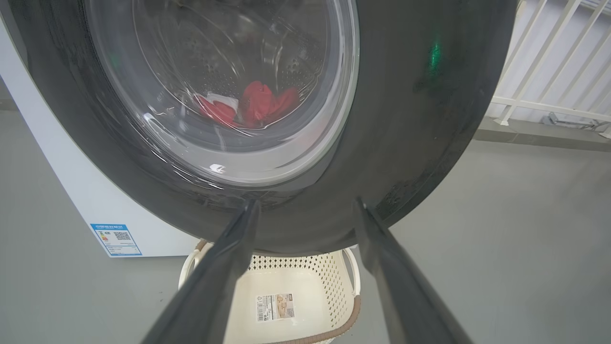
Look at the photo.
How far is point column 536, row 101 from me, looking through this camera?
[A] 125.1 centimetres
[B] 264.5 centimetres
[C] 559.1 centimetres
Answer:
A
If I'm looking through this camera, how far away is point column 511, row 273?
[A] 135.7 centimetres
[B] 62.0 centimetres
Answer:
B
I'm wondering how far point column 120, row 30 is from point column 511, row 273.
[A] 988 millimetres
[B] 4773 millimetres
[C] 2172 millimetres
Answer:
A
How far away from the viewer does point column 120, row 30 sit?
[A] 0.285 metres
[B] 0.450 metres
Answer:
A
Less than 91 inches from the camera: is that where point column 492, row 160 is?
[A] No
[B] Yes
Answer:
B
